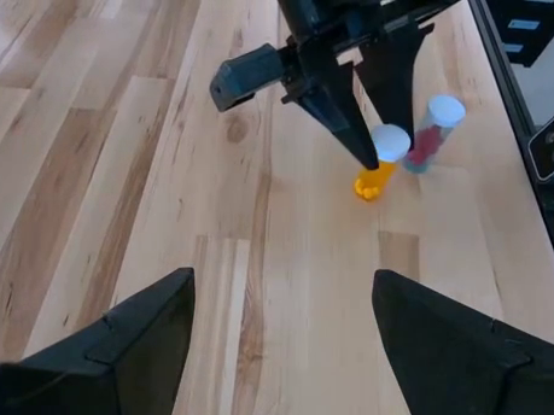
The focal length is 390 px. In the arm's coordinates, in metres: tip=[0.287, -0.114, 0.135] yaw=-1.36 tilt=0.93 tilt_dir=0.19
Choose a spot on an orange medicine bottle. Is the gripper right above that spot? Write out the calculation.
Orange medicine bottle: pixel (391, 139)
Spot straight below the gripper: (265, 389)
Gap right in the picture ≈ 0.080 m
Gap up in the picture ≈ 0.141 m
Picture right, in the arm's axes = (cos(yaw), sin(yaw)) = (cos(-1.36), sin(-1.36)) = (0.209, -0.978)
Picture up, in the arm's axes = (-sin(yaw), cos(yaw)) = (0.978, 0.209)
Move = gap right · picture right + gap up · picture up = 0.080 · (0.209, -0.978) + 0.141 · (0.978, 0.209) = (0.155, -0.049) m
New position = tip + move = (0.287, -0.114) + (0.155, -0.049) = (0.442, -0.163) m
Distance to move = √(0.155² + (-0.049)²) = 0.163 m
Lined up (within 0.02 m)? 0.163 ≥ 0.02, so no
